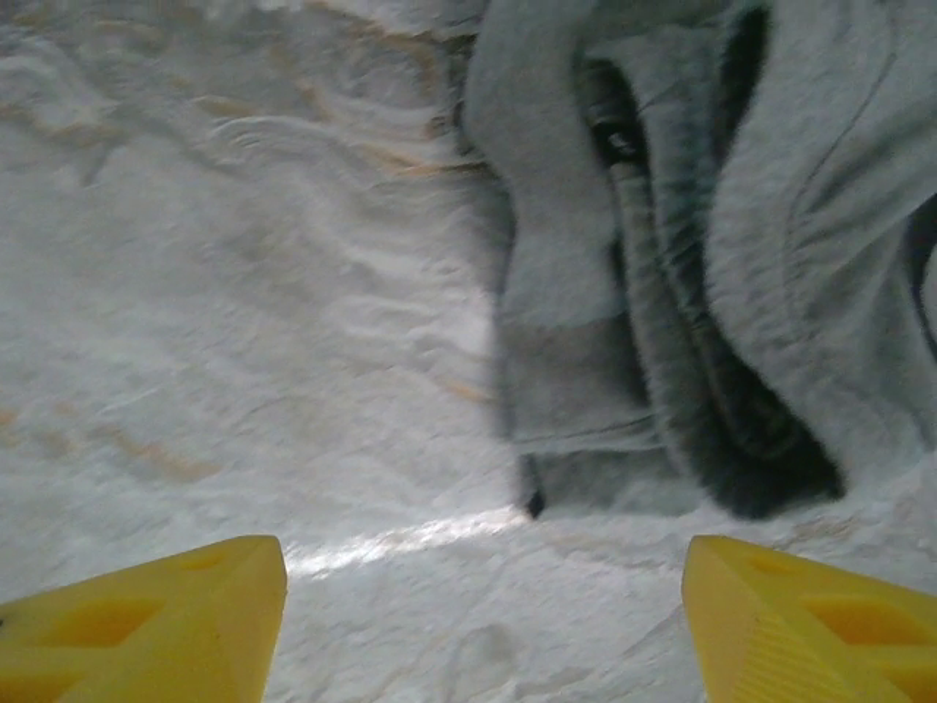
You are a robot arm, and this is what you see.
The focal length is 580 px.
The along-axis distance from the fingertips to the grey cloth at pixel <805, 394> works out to 7.8 cm.
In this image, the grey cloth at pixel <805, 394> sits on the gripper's right.
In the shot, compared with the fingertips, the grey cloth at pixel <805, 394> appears higher.
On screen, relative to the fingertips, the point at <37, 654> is lower.
